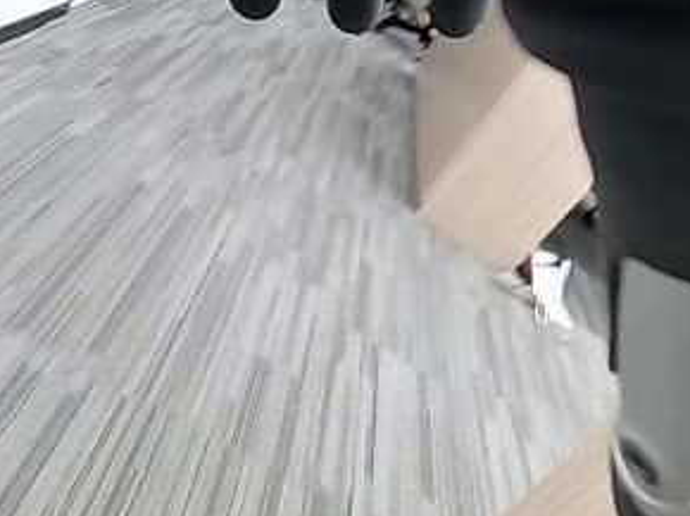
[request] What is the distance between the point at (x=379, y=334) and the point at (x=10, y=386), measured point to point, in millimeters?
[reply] As the crow flies, the point at (x=379, y=334) to the point at (x=10, y=386) is 821 millimeters.
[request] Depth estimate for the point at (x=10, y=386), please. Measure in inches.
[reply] The distance from the camera to the point at (x=10, y=386) is 38.3 inches.
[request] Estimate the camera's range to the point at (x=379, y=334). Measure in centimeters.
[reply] The distance from the camera to the point at (x=379, y=334) is 161.2 centimeters.
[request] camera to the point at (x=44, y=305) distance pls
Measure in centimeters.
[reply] Along the camera's viewing axis, the point at (x=44, y=305) is 111.6 centimeters out.
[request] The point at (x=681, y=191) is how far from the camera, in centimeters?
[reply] The z-distance from the camera to the point at (x=681, y=191) is 7.3 centimeters.
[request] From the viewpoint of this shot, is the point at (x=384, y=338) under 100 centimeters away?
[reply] No.
